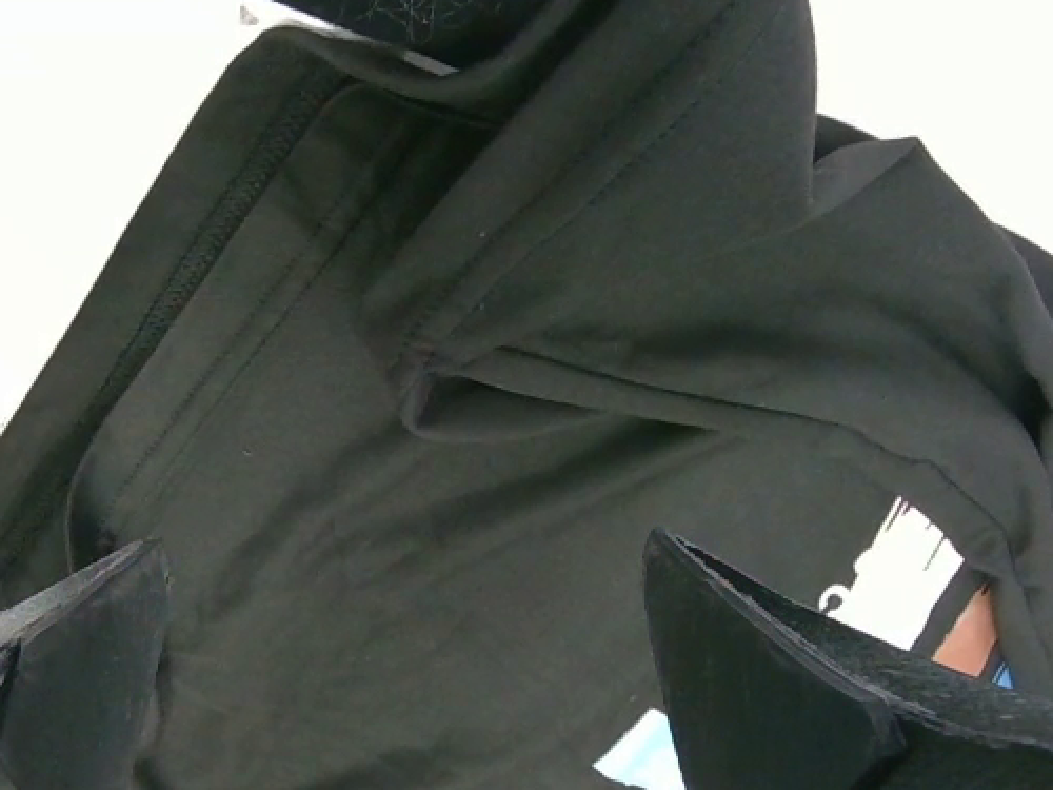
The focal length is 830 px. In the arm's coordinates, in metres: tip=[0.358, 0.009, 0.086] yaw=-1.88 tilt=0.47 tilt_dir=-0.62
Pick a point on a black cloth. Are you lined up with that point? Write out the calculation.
Black cloth: at (422, 338)
Spot straight below the gripper: (361, 406)
Error right in the image ≈ 0.009 m
Error up in the image ≈ 0.031 m
Image right, in the arm's axes = (cos(yaw), sin(yaw)) = (cos(-1.88), sin(-1.88)) = (-0.304, -0.953)
Image up, in the arm's axes = (-sin(yaw), cos(yaw)) = (0.953, -0.304)
Move = error right × image right + error up × image up = 0.009 × (-0.304, -0.953) + 0.031 × (0.953, -0.304) = (0.027, -0.018) m
Goal = tip + move = (0.358, 0.009) + (0.027, -0.018) = (0.385, -0.009) m
Distance to move = √(0.027² + (-0.018)²) = 0.032 m
Lined up (within 0.02 m)? 0.032 ≥ 0.02, so no
